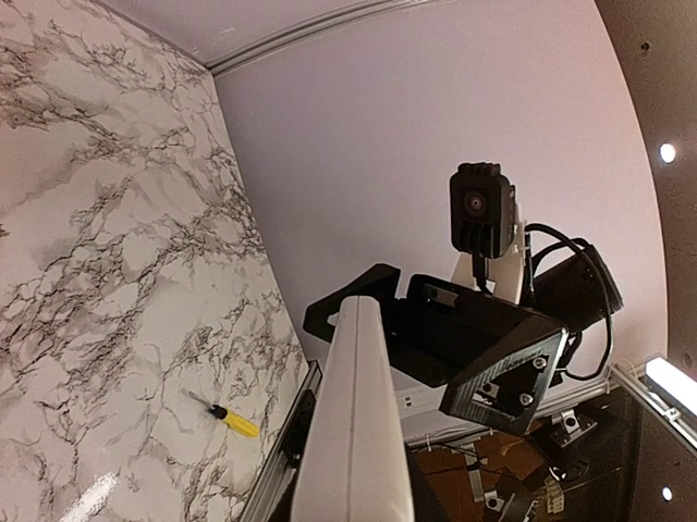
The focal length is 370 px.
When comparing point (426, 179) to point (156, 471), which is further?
point (426, 179)

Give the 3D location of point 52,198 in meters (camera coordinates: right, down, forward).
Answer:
(-0.276, -0.064, 0.252)

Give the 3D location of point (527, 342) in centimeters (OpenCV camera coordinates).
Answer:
(8.2, 3.5, 15.9)

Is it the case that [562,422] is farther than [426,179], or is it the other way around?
[562,422]

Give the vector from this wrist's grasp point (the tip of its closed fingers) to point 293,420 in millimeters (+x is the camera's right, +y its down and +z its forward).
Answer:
(-113, 222, 528)

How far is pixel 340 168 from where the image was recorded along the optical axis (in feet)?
2.470

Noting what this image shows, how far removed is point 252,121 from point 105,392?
657 millimetres

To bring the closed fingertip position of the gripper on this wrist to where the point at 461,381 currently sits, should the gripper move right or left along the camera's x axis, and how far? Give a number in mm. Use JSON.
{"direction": "right", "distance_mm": 41}

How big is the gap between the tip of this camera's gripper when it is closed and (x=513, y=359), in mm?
94

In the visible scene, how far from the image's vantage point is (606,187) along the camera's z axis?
0.695 m

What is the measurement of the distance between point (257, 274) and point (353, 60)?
19.59 inches

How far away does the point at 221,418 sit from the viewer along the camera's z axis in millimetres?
407

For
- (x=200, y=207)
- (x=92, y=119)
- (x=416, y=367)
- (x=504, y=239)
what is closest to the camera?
(x=504, y=239)

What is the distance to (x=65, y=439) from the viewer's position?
202 millimetres

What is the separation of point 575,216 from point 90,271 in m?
0.866

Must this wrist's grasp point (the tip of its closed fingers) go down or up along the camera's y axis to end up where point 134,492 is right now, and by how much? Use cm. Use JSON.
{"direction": "down", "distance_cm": 14.6}

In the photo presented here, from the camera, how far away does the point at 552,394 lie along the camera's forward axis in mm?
782

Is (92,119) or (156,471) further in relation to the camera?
(92,119)

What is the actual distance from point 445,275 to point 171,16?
74.0 cm

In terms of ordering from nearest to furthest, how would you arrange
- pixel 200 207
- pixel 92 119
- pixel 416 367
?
pixel 416 367, pixel 92 119, pixel 200 207

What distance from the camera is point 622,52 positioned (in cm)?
153.3

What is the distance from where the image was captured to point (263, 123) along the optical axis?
750 millimetres

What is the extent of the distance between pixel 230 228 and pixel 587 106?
80.8cm

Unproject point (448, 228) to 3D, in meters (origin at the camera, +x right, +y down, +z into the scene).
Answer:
(0.194, -0.083, 0.752)

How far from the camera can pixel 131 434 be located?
0.891 ft

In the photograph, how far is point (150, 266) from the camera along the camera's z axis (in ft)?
1.251

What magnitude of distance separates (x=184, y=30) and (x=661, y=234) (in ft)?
3.766
